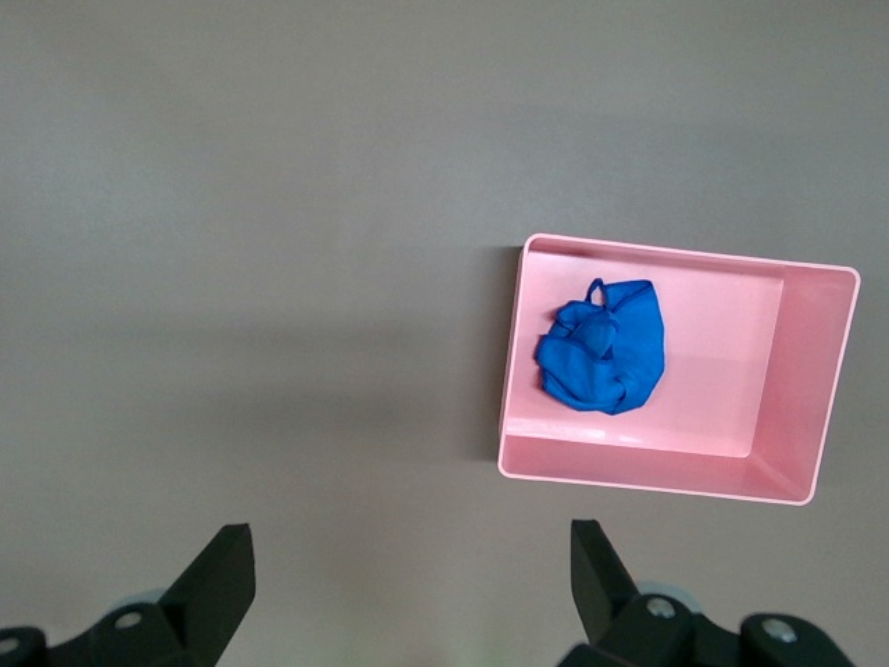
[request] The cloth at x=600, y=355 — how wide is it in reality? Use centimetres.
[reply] 14.0 cm
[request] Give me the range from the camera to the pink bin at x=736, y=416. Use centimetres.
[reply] 63.2 cm
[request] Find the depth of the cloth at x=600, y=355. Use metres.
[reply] 0.575 m
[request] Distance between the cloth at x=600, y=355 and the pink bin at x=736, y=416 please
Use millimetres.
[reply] 202 mm
